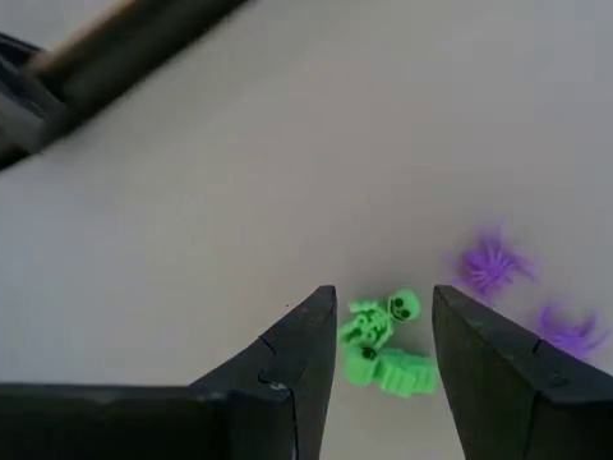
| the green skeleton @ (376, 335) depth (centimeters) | 15 |
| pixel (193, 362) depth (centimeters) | 18 |
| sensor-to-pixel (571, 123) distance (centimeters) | 14 |
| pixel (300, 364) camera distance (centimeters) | 6 |
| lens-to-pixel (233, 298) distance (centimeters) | 18 |
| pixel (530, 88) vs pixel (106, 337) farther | pixel (106, 337) |
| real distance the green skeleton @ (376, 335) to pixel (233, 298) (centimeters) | 6 |
